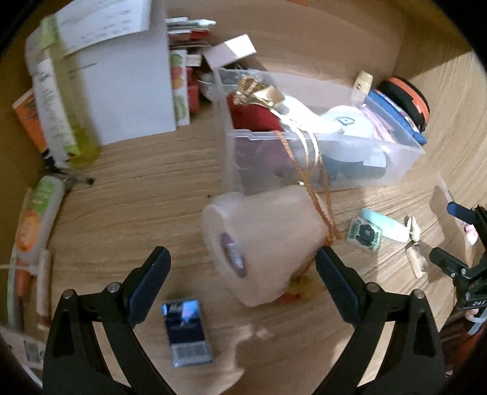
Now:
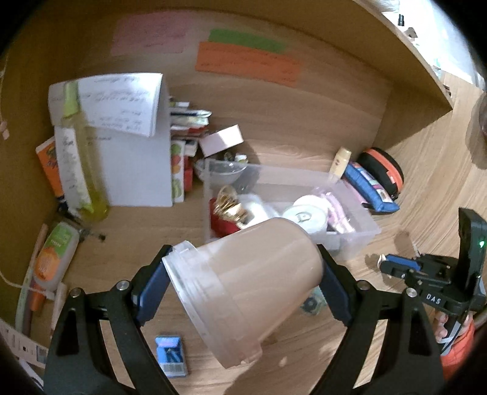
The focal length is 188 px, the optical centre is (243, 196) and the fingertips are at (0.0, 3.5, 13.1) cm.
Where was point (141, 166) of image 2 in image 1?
[134, 86]
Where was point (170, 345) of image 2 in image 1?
[184, 316]
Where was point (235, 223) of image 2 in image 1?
[268, 108]
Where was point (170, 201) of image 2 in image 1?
[173, 125]
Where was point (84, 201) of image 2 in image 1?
[68, 144]
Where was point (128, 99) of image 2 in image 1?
[114, 3]
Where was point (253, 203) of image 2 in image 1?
[285, 96]
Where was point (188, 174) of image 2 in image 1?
[193, 90]
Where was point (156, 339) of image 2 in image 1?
[163, 308]
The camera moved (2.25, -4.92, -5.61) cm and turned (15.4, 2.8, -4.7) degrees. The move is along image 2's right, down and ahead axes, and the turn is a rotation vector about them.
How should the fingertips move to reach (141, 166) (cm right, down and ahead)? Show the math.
Same point in image 1: (134, 86)
Lens distortion: too large to triangulate
Depth ≈ 24.6 cm
Right of the camera ≈ -15.1 cm
Down from the camera ≈ -4.5 cm
From the fingertips = (right, down, depth) - fingertips = (-15.1, -4.5, 24.6) - (0.0, 3.5, 13.1) = (-15.1, -8.0, 11.5) cm
Between the fingers? no
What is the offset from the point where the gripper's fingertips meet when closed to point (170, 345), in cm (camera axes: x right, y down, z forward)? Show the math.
Same point in image 1: (184, 316)
Lens distortion: too large to triangulate
Depth ≈ 13.1 cm
Right of the camera ≈ -7.2 cm
Down from the camera ≈ 14.8 cm
From the fingertips = (right, down, depth) - fingertips = (-7.2, 14.8, 13.1) - (0.0, 3.5, 13.1) = (-7.2, 11.3, 0.0) cm
Between the fingers? no
